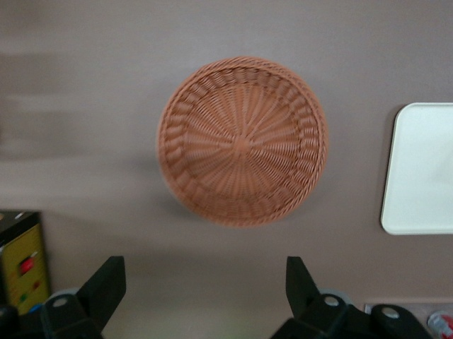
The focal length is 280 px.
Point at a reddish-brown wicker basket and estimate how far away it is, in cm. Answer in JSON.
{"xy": [243, 140], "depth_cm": 50.9}
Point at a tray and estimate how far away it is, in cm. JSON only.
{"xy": [421, 169], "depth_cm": 54.1}
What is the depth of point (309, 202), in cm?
55.2
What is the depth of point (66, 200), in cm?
53.7
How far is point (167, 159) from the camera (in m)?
0.49
